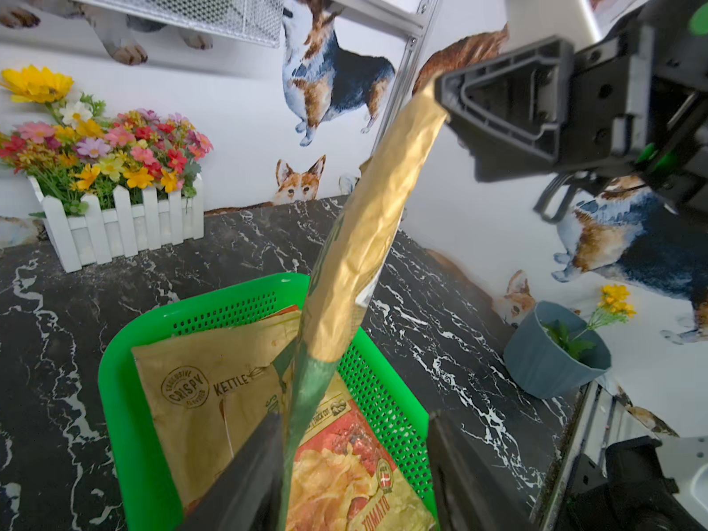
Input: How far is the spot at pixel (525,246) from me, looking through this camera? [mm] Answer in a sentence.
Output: The distance between the lens and the spot at pixel (525,246) is 658 mm.
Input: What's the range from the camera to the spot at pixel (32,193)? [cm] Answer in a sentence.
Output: The distance from the camera to the spot at pixel (32,193) is 44.6 cm.
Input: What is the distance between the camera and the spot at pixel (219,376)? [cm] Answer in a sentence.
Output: The spot at pixel (219,376) appears at a camera distance of 32.6 cm.
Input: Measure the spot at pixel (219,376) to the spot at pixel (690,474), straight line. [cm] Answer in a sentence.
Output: The Euclidean distance from the spot at pixel (219,376) to the spot at pixel (690,474) measures 50.9 cm.
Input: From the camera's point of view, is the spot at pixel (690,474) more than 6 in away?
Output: Yes.
